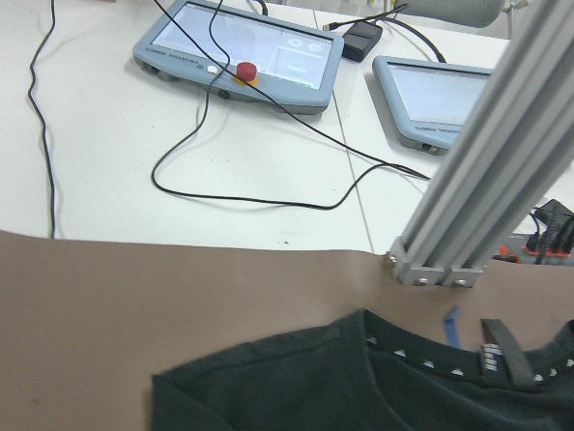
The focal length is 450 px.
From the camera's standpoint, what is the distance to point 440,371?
31.4 cm

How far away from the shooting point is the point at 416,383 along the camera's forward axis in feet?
0.988

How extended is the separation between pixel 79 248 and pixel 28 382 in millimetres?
99

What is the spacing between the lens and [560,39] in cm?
21.8

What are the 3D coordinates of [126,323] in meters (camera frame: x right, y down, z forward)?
(-0.108, 0.072, 0.299)

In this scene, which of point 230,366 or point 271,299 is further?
point 271,299

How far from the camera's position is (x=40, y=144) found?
0.541 metres

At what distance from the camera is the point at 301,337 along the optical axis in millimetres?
310

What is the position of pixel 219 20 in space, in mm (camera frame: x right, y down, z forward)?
(-113, -327, 755)

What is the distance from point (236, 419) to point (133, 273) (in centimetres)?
12.7

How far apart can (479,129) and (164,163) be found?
1.294 feet

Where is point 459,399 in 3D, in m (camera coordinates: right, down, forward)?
(0.113, 0.121, 0.295)

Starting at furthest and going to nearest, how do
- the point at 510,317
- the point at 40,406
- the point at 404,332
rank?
the point at 510,317, the point at 404,332, the point at 40,406

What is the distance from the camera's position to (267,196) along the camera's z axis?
55.1 cm

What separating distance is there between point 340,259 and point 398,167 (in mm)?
307

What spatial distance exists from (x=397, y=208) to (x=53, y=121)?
0.454 metres

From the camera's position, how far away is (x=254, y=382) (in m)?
0.283

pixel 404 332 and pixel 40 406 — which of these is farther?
pixel 404 332

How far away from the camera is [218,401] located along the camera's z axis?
0.881 feet

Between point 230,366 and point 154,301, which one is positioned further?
point 154,301

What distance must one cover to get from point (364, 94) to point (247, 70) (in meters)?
0.213

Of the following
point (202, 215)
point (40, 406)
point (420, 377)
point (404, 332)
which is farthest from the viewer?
point (202, 215)

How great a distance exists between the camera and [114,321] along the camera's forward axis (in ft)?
0.978
